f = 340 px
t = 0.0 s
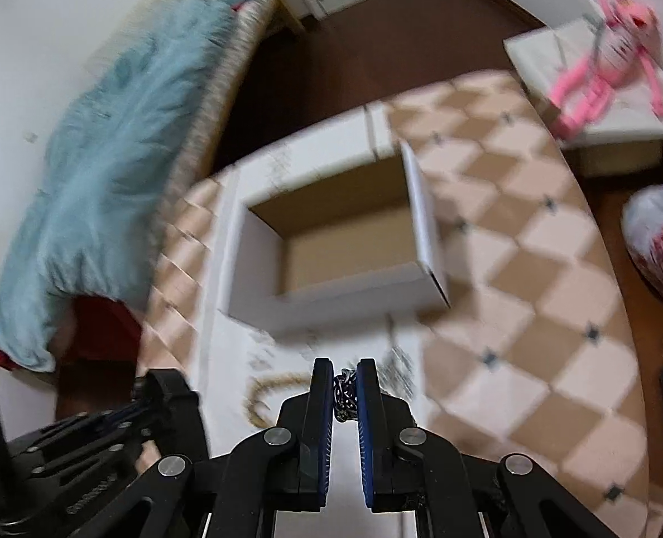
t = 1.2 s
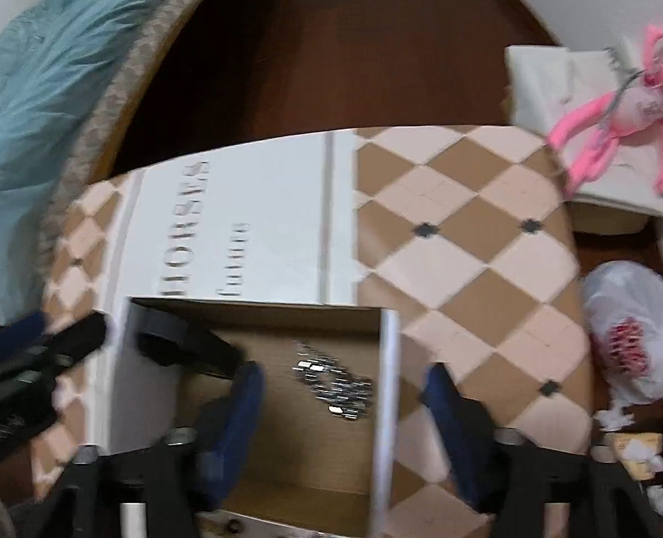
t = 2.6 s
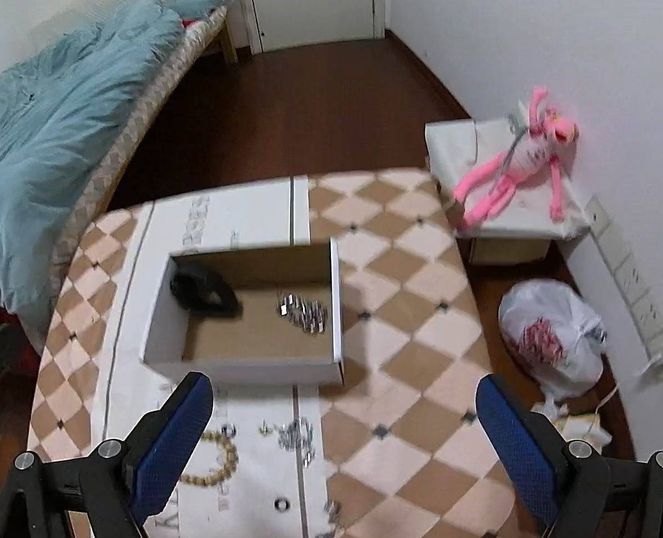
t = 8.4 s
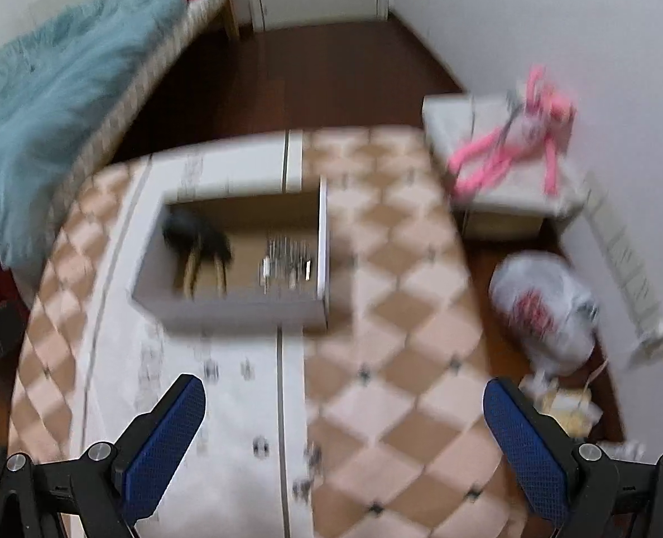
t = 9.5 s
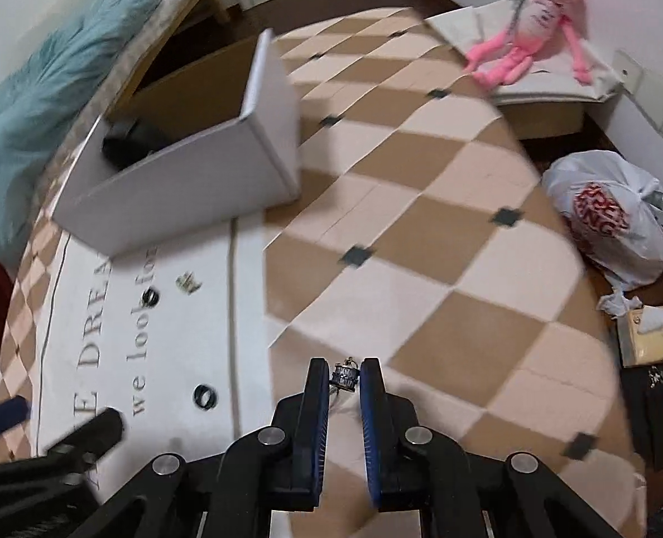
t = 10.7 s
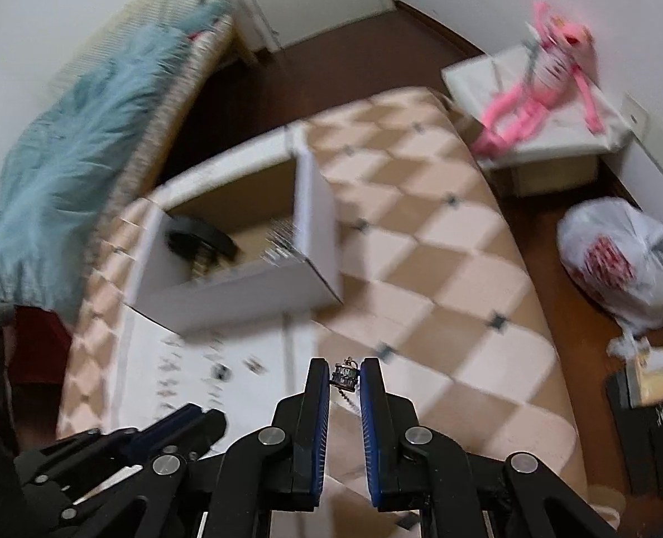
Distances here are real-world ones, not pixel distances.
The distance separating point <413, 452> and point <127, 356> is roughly 370 mm.
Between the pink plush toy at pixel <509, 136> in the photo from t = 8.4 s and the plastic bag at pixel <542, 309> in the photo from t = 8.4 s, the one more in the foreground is the plastic bag.
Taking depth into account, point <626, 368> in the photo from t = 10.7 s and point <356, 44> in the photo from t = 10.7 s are 1920 mm apart.
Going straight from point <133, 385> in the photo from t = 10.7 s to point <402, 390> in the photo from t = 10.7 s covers 278 mm.
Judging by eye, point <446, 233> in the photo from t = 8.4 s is 364 mm from the camera.
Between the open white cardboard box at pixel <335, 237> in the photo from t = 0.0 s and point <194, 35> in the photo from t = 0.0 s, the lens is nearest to the open white cardboard box at pixel <335, 237> in the photo from t = 0.0 s.
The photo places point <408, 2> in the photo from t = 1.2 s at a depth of 1045 mm.
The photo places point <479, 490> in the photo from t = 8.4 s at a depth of 224 mm.
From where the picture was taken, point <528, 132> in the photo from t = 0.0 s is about 290 mm away.
